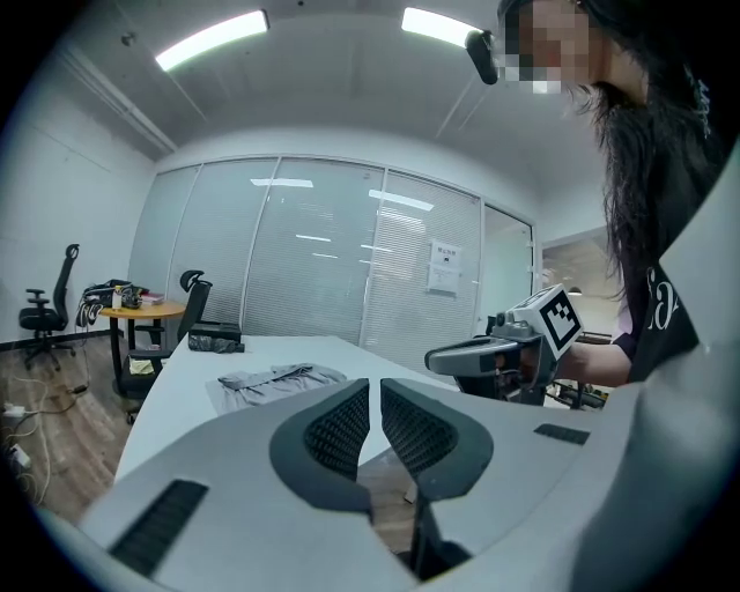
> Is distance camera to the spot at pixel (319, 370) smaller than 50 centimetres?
no
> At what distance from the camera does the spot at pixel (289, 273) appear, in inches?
About 55.6 inches from the camera.
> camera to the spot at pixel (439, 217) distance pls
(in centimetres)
Roughly 156.9 centimetres from the viewpoint.
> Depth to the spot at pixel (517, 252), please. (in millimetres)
I'd estimate 1706 millimetres.
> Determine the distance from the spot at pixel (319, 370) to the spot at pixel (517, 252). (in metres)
Somewhere around 2.367 metres.
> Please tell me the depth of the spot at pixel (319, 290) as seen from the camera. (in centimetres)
I'd say 144.1 centimetres.
